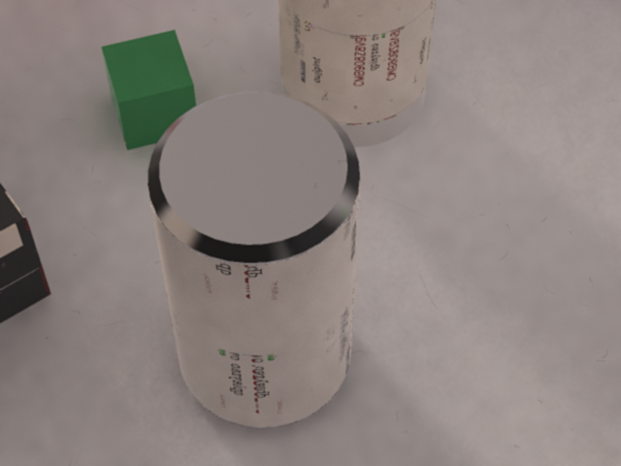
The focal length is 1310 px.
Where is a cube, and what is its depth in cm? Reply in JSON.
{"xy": [148, 85], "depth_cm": 53.7}
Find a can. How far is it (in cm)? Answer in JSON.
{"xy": [258, 253], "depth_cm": 38.7}
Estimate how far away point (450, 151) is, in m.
0.558
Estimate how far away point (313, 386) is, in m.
0.467
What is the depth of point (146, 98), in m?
0.535
